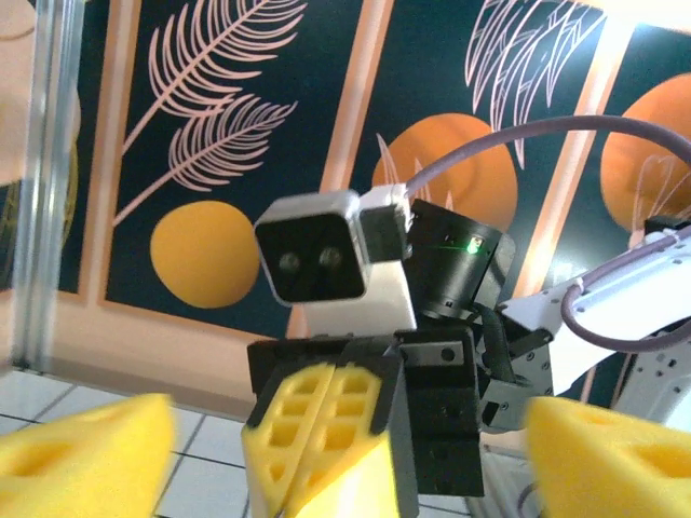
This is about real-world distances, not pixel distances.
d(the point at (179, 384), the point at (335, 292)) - 66 cm
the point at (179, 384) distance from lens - 74 cm
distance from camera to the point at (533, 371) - 28 cm
